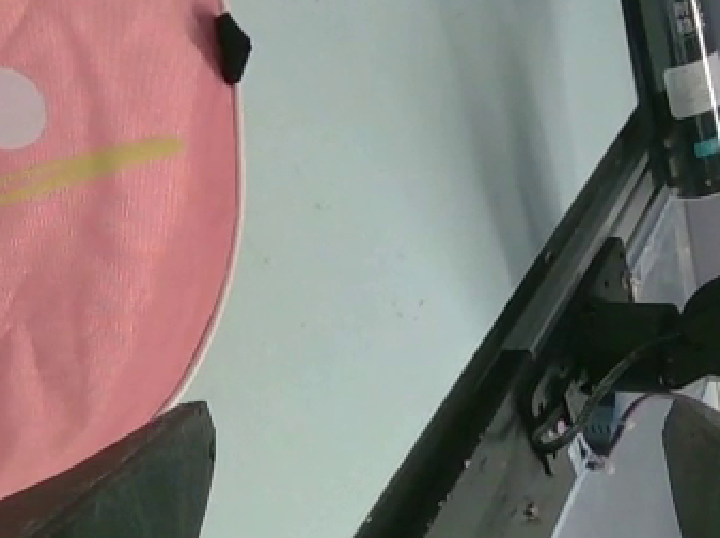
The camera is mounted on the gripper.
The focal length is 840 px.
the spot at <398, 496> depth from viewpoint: 40.6 centimeters.
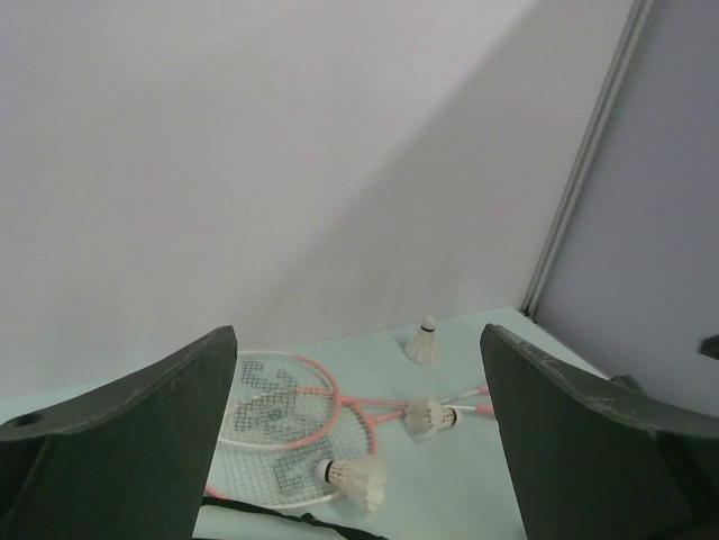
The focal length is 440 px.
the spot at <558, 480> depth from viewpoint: 9.1 centimeters.
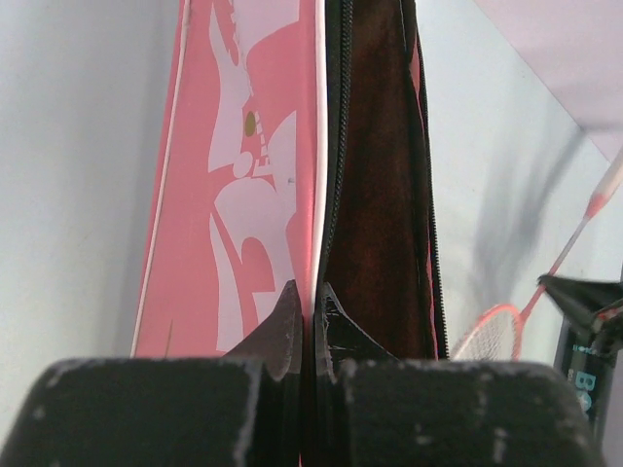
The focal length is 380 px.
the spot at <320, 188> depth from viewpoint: 11.8 centimeters.
